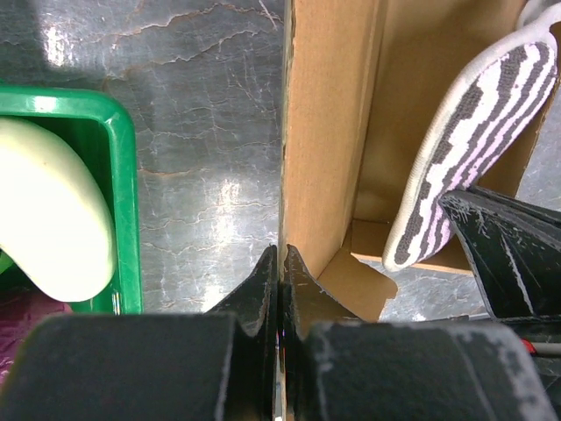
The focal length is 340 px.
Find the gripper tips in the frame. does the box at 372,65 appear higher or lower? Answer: In the frame, the box at 372,65 appears higher than the gripper tips.
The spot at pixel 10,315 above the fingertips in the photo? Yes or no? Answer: No.
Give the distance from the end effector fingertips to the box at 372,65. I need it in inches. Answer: About 6.9 inches from the box at 372,65.
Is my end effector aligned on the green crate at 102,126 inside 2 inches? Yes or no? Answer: no
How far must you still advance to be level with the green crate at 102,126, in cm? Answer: 5.4 centimetres along the approach axis.
